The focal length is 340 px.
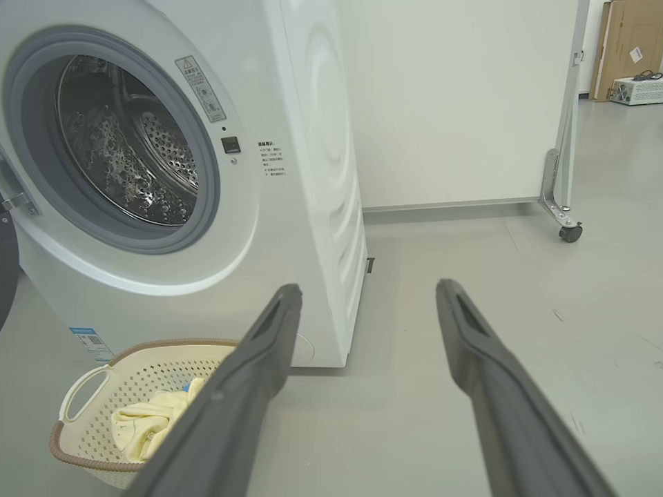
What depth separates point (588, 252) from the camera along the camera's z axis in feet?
2.888

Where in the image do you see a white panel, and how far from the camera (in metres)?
(468, 103), 0.950 metres

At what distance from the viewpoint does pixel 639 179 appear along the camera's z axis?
3.913 feet

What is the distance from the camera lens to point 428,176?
42.44 inches

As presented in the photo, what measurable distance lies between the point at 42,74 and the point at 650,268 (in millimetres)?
1275

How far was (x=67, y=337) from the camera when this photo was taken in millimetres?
974

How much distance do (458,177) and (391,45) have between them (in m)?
0.433

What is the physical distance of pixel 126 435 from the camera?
0.544 m

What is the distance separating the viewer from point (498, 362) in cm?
7.8

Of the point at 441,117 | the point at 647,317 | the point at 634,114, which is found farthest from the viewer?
the point at 634,114

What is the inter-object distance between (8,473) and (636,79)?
11.439 ft

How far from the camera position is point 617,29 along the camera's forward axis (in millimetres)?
2079

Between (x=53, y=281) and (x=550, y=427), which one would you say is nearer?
(x=550, y=427)

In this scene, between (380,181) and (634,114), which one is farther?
(634,114)

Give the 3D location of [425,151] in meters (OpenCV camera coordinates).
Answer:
(0.287, -0.298, 1.038)

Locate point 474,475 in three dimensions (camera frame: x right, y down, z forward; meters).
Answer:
(0.210, 0.338, 0.486)

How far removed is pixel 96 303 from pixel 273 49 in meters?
0.588

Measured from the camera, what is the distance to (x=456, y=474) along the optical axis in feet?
1.619
